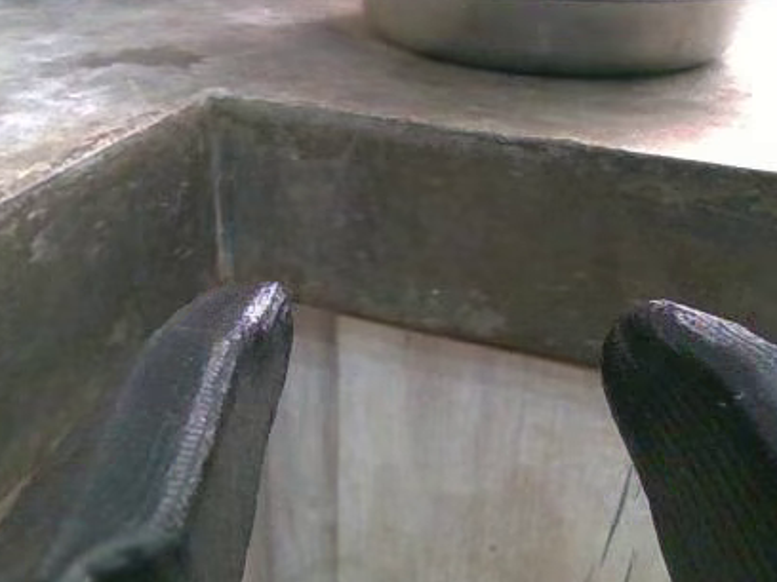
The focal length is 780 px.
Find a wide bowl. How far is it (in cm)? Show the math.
Location: (518, 31)
Opposite edges: (365, 6), (738, 17)
Apparent size = √((738 − 365)² + (17 − 6)²) = 373 px
Actual size ≈ 14.5 cm
Depth = focal length × actual size ÷ apparent size = 780 × 14.5 ÷ 373 = 30.3 cm
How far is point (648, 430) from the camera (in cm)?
9.1
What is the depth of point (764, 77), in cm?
30.9
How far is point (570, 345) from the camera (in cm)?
26.0
